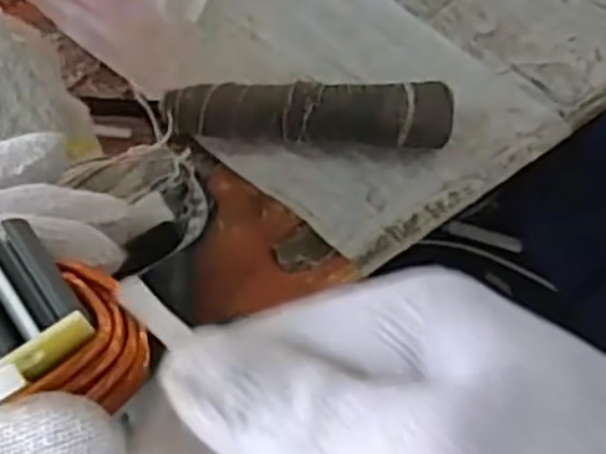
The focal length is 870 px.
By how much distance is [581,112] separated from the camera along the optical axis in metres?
0.43

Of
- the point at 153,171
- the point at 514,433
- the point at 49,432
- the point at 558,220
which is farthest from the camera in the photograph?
the point at 558,220

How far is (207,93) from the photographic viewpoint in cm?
39.8

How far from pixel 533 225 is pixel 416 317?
108.9 centimetres

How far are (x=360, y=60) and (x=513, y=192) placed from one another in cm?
86.9

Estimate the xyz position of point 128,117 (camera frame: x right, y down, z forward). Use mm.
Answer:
(-83, -52, 418)

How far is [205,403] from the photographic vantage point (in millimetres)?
184

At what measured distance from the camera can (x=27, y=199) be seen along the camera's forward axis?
23.1 centimetres

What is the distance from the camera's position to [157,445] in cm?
20.0

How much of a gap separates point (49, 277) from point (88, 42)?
26.1cm

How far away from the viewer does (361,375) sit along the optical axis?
0.634ft

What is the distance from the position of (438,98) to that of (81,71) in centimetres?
17.2

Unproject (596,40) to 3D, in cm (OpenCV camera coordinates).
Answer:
(14.4, -9.1, 44.1)

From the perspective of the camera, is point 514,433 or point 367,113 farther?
point 367,113

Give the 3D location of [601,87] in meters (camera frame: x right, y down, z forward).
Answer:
(0.144, -0.067, 0.431)

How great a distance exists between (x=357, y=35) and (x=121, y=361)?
0.28 metres

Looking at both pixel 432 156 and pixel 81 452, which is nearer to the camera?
pixel 81 452

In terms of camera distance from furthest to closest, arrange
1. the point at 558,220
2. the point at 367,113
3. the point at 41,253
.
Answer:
the point at 558,220
the point at 367,113
the point at 41,253

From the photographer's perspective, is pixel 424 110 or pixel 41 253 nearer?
pixel 41 253

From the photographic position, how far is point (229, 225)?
1.311 ft

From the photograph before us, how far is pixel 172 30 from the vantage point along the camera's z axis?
43.9cm

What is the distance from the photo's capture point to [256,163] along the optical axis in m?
0.41

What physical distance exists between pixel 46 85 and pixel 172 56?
0.462ft
